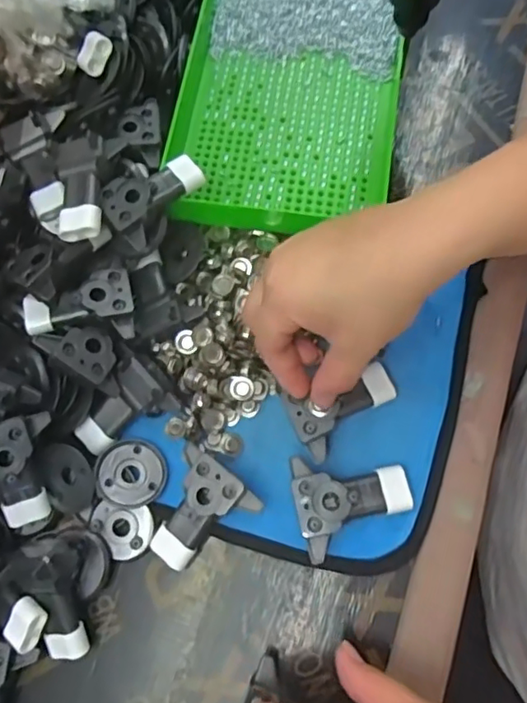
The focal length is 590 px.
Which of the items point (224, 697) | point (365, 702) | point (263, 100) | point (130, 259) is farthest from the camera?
point (263, 100)

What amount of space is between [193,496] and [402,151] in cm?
27.3

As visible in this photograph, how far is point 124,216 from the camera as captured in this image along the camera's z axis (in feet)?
1.125

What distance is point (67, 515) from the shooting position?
0.366 meters

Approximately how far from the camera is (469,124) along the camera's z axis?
410mm

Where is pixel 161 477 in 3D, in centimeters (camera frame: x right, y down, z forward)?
(-6.3, 7.7, 36.4)

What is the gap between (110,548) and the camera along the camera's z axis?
0.356 meters

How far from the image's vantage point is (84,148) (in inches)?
13.46

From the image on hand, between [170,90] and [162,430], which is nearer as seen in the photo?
[162,430]

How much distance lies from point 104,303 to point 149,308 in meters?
0.035

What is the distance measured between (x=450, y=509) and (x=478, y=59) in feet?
1.051

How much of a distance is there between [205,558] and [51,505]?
3.97 inches

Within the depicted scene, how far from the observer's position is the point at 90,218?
33.2cm

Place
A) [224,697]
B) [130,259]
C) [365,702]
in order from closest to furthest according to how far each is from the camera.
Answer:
[365,702] → [224,697] → [130,259]

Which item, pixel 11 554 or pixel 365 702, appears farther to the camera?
pixel 11 554

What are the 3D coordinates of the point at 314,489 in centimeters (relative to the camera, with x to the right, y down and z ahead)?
(2.8, 7.7, 33.4)

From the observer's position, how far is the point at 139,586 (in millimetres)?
358

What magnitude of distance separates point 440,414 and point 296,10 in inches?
12.25

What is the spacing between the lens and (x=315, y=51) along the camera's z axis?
1.393 ft

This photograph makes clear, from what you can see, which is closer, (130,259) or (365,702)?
(365,702)

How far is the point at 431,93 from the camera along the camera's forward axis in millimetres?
422

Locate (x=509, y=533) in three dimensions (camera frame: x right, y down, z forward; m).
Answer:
(0.160, 0.118, 0.393)

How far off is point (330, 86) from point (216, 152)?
96 millimetres
